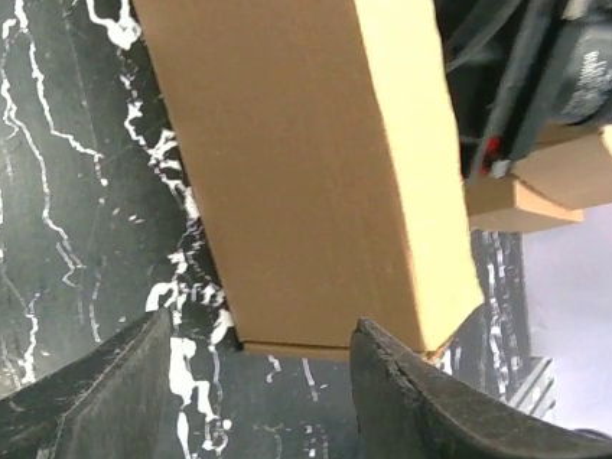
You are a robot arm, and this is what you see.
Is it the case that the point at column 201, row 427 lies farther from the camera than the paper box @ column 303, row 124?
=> Yes
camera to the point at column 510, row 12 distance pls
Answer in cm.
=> The depth is 23.8 centimetres.
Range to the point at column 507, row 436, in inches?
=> The camera is 2.9 inches from the point at column 507, row 436.
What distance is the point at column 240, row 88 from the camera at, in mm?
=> Close to 211 millimetres.
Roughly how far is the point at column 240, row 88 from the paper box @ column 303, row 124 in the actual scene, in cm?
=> Close to 2.9 centimetres.
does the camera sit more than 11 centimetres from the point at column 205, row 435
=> Yes
